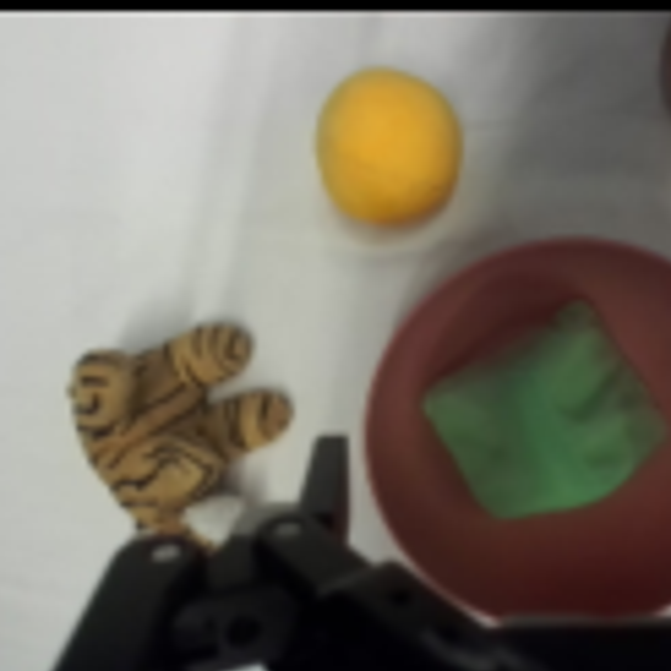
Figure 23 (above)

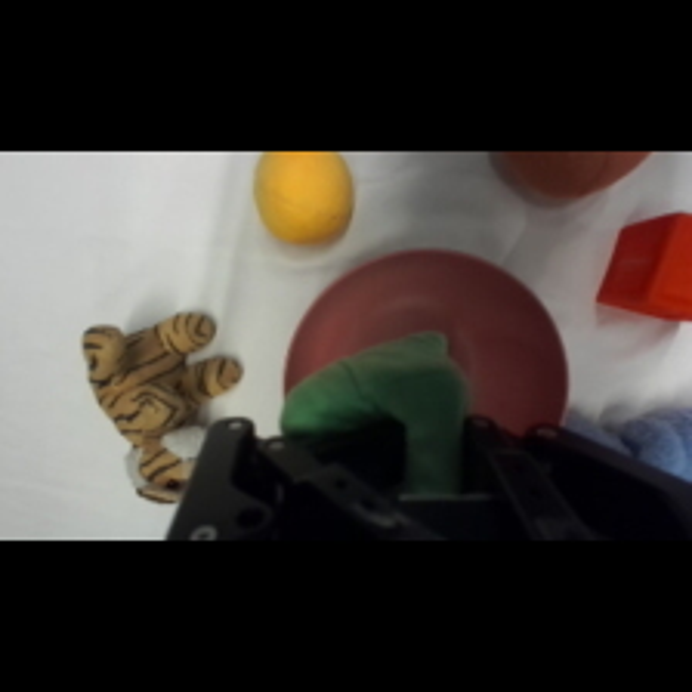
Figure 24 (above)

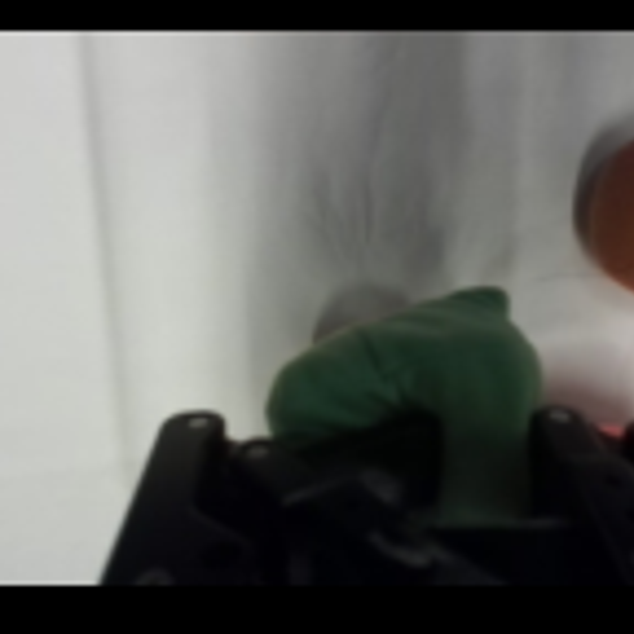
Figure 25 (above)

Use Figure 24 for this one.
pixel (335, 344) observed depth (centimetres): 27
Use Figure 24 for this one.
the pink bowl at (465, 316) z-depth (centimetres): 27
